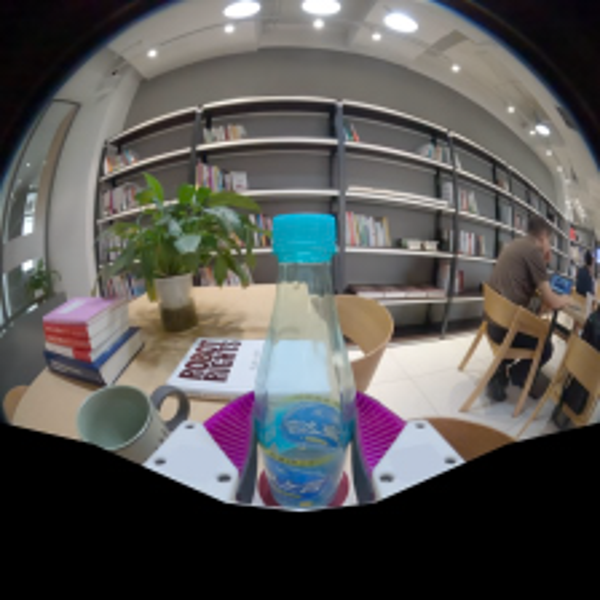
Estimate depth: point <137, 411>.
17 centimetres
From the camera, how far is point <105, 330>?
30 centimetres
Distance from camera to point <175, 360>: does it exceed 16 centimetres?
yes
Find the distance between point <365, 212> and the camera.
183 centimetres
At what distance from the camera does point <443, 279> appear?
189 centimetres
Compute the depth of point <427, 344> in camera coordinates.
189 centimetres
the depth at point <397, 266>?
203 centimetres
